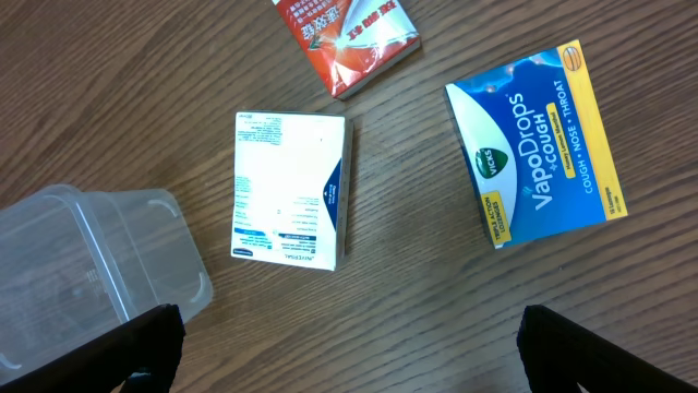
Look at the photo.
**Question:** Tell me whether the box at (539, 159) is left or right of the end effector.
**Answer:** The box at (539, 159)? right.

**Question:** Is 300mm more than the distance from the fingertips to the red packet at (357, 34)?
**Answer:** yes

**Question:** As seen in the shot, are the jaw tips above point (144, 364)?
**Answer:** Yes.

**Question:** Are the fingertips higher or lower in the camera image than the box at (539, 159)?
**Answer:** The fingertips are lower in the camera image.

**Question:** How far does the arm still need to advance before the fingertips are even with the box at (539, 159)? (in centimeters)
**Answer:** Roughly 13.8cm.

